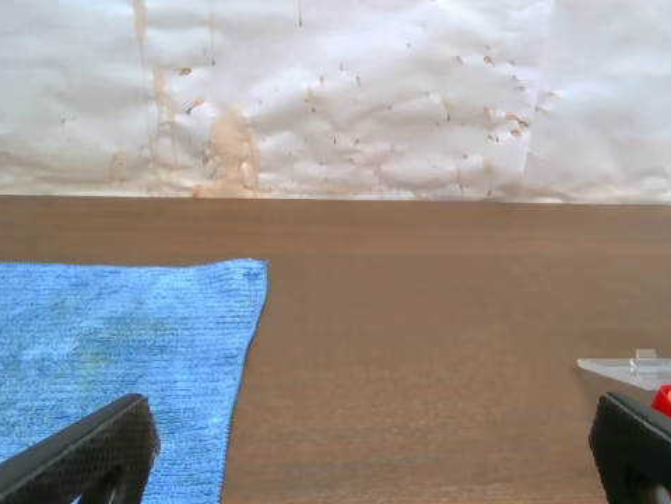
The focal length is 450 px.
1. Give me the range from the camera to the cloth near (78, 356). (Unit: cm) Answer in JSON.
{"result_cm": 35.2}
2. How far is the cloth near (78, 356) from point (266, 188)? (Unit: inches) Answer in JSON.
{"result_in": 13.1}
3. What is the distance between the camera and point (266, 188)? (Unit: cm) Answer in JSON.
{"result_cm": 62.4}
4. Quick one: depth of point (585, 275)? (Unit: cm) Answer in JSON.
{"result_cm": 46.3}
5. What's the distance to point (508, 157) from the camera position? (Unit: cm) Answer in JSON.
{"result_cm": 60.4}
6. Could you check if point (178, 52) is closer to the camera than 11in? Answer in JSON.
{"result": false}
